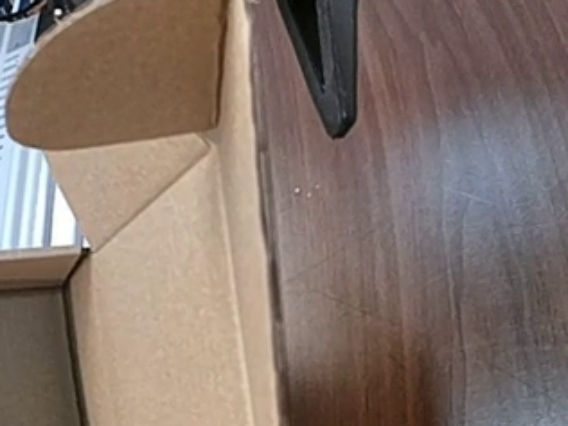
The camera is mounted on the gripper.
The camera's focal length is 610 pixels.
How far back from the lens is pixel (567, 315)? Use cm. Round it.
30 cm

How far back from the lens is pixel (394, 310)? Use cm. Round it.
33 cm

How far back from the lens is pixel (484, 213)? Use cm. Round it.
33 cm

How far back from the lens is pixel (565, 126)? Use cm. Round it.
34 cm

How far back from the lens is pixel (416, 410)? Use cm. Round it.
30 cm

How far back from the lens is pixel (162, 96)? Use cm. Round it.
14 cm

